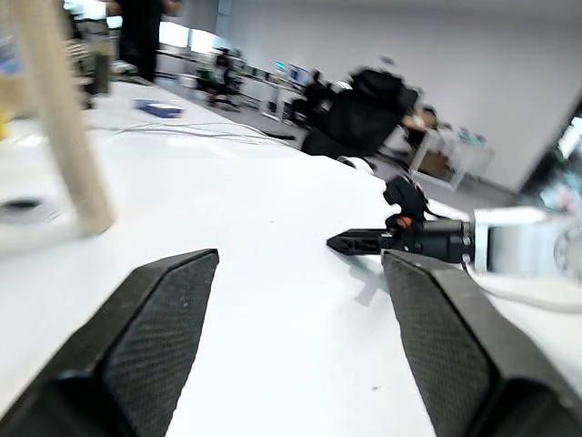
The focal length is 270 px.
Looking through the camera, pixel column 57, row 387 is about 4.5 cm away.
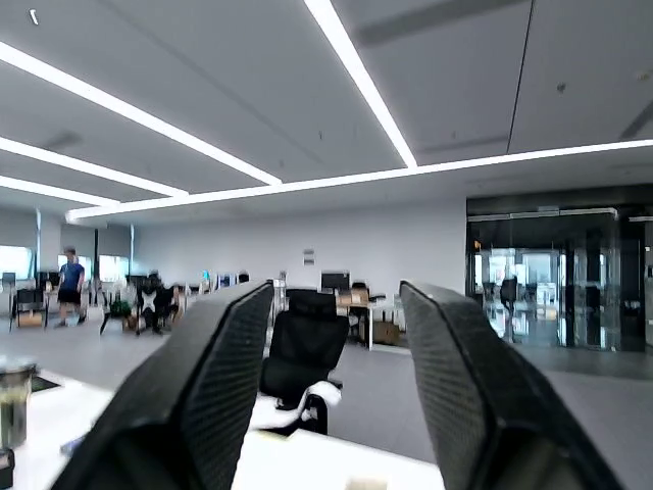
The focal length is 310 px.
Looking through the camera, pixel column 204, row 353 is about 6.2 cm away.
